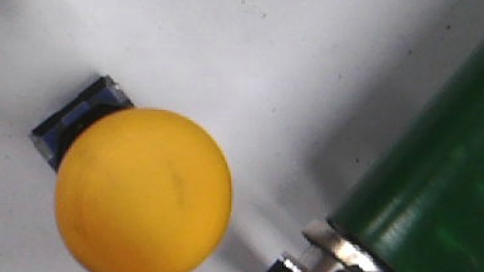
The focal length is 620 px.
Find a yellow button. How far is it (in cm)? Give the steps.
Pixel: (143, 176)
Opposite edges: (56, 197), (231, 197)
Span in the image = 231 - 56 = 175 px
Real span: about 3.7 cm
Depth = focal length * real span / span in the image = 620 * 3.7 / 175 = 13.1 cm
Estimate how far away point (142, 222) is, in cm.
12.9
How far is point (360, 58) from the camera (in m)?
0.218
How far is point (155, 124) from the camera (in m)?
0.127
